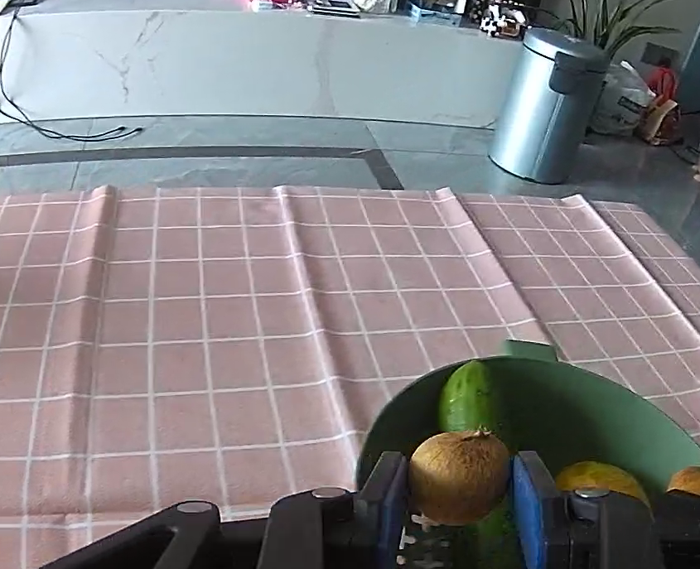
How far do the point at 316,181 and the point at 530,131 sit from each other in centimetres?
60.6

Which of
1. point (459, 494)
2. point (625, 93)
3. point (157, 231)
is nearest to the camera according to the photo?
point (459, 494)

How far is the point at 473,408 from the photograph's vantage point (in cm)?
28.7

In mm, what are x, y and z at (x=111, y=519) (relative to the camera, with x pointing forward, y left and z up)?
(300, 134, -122)

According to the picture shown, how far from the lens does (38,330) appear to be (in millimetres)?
400

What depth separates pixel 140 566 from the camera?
0.270 feet

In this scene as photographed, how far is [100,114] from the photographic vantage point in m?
1.59

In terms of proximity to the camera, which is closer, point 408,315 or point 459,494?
point 459,494

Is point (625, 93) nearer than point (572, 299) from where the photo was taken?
No

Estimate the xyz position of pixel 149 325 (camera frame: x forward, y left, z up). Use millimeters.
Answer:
(421, 143, -27)

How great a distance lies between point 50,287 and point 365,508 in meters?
0.40

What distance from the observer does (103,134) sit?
1527 millimetres

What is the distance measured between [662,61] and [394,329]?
90.87 inches

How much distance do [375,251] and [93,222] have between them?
250 mm

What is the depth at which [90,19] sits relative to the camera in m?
1.42

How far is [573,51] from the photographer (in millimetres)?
1450

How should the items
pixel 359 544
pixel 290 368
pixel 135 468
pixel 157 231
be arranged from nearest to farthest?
1. pixel 359 544
2. pixel 135 468
3. pixel 290 368
4. pixel 157 231

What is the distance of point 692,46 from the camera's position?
2.14 metres

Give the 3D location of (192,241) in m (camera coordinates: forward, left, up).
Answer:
(0.508, 0.133, 0.037)

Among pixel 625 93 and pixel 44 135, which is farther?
pixel 625 93

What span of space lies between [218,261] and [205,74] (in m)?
1.28

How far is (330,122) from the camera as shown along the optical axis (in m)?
1.77

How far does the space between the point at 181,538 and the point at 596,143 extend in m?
2.23
